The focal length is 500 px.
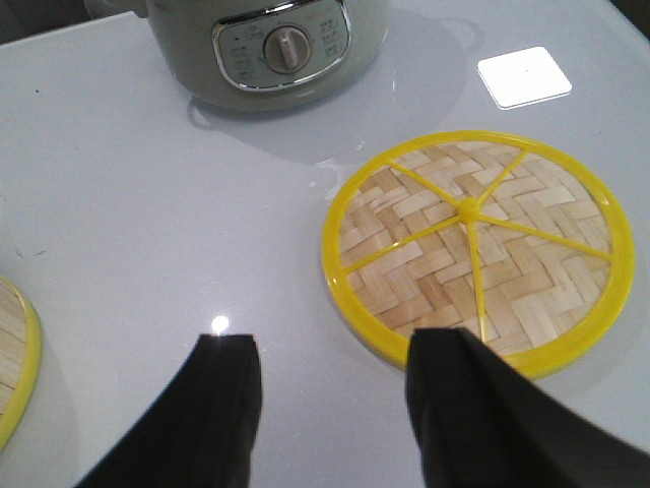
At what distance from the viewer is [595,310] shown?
32.4cm

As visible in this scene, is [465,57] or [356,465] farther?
[465,57]

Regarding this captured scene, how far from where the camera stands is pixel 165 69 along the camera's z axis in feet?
1.961

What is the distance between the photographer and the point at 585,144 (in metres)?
0.432

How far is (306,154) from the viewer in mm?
479

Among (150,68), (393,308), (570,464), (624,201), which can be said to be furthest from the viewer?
(150,68)

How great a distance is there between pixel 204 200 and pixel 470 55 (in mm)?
312

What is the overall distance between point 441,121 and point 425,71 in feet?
0.248

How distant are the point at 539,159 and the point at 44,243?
1.438ft

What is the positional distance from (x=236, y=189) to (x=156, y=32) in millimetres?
167

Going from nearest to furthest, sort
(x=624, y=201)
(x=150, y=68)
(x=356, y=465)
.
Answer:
(x=356, y=465)
(x=624, y=201)
(x=150, y=68)

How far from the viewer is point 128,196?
19.00 inches

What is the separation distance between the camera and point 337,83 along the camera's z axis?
19.26 inches

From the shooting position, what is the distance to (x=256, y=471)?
320 mm

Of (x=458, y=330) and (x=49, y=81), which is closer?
(x=458, y=330)

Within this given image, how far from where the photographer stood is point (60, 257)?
451mm

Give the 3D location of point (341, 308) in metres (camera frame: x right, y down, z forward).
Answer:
(0.014, 0.055, 0.357)

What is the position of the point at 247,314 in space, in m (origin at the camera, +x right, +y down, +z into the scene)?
(-0.058, 0.064, 0.387)

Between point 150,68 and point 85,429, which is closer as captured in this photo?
point 85,429

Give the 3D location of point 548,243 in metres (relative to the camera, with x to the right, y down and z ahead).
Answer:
(0.156, 0.008, 0.346)

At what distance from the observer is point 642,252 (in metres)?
0.367

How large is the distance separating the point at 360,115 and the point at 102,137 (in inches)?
10.93

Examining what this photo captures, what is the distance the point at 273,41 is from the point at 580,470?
415 mm
